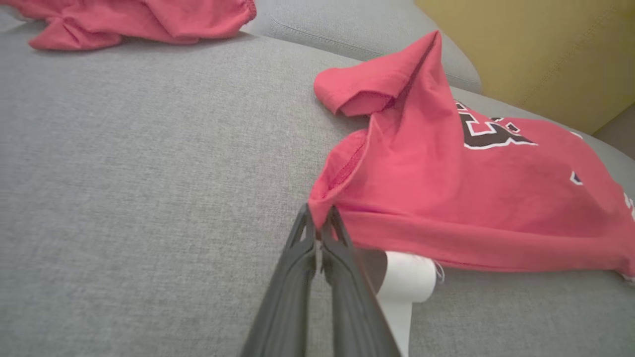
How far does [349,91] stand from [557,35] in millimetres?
606

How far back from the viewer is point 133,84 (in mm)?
178

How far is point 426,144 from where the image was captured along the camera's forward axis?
0.169 metres

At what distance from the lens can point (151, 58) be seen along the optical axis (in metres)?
0.204

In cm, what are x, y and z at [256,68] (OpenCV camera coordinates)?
(-5.8, -11.6, 23.2)

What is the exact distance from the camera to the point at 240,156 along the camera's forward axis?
0.158 meters

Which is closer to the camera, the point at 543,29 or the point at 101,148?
the point at 101,148

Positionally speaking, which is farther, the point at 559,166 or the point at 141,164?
the point at 559,166

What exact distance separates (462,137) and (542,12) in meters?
0.629

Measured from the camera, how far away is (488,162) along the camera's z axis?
0.177m

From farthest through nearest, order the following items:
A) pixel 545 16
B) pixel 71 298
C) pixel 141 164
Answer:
1. pixel 545 16
2. pixel 141 164
3. pixel 71 298

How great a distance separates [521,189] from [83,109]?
30.7 cm

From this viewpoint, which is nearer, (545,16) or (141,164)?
(141,164)

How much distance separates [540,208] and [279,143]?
19.2 cm

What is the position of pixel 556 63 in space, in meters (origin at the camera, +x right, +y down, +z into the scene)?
(0.504, -0.264, 0.480)

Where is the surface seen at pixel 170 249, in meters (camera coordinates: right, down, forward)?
(-0.071, 0.029, 0.116)

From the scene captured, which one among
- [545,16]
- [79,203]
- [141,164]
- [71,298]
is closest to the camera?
[71,298]

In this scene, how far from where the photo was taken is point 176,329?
99 millimetres

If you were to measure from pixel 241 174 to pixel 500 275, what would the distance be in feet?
0.583

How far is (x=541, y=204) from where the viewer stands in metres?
0.167

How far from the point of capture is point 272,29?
461 millimetres

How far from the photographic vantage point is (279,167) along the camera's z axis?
15.9 cm

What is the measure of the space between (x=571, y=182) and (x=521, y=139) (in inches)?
1.85
